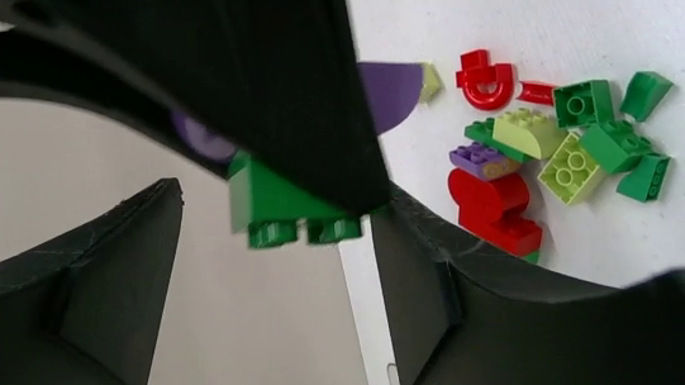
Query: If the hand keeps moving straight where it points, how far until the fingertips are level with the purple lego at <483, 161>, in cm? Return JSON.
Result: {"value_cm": 15.2}
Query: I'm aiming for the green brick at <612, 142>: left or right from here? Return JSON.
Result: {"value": "right"}
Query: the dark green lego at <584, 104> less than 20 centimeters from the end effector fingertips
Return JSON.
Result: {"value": false}
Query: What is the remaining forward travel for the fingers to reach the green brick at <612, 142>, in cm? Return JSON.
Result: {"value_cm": 12.0}
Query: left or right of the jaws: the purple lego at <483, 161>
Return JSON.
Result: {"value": "right"}
